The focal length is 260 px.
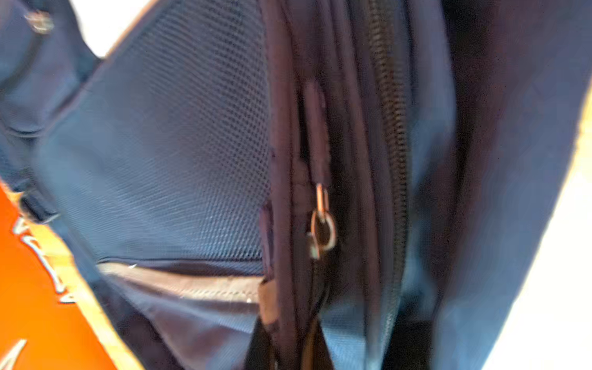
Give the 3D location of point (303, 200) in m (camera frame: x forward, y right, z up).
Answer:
(0.082, 0.002, -0.004)

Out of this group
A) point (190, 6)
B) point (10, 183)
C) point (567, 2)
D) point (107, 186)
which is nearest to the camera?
point (567, 2)

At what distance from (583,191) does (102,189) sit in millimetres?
240

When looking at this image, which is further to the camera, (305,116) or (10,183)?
(10,183)

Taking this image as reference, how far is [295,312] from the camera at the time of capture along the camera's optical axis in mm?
81

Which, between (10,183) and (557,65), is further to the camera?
(10,183)

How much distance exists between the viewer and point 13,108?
0.540 feet

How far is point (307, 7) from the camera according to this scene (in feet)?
0.236

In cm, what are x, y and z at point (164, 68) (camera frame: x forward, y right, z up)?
(9.5, -4.9, 4.1)

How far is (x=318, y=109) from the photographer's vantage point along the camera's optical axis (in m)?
0.078

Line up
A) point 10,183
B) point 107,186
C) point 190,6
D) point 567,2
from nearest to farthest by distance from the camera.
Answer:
point 567,2 < point 190,6 < point 107,186 < point 10,183

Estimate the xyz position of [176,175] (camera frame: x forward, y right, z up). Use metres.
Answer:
(0.115, -0.053, 0.004)

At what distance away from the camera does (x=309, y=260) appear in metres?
0.085

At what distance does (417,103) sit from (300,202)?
45 millimetres

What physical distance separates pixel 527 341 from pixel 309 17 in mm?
195

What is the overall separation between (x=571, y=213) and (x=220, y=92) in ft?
0.508

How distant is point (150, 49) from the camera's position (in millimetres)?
95

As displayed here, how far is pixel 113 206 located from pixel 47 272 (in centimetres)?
45.9

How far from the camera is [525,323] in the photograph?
0.151m

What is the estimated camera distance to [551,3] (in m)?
0.061

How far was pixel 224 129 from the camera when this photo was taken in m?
0.094

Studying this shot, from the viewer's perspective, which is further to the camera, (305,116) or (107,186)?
(107,186)

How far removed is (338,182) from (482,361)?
9.9 centimetres
